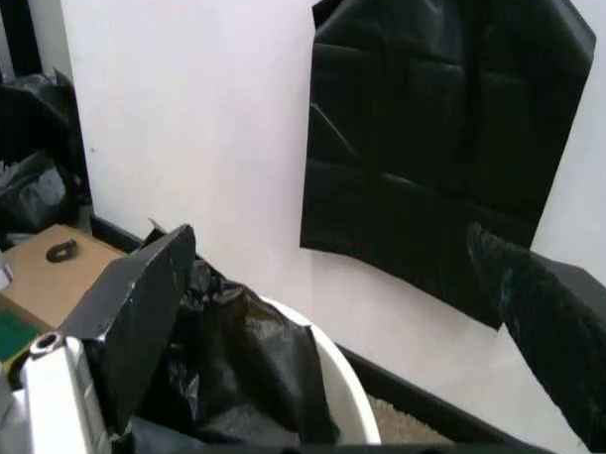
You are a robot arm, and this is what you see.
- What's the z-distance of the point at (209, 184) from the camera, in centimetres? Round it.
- roughly 64 centimetres
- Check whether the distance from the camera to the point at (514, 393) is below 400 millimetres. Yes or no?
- no
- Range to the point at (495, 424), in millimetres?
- roughly 526 millimetres
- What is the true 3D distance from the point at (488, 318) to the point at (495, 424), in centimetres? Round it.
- roughly 18 centimetres
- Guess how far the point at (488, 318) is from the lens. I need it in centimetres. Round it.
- roughly 44 centimetres
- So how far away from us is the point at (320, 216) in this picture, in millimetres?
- roughly 514 millimetres
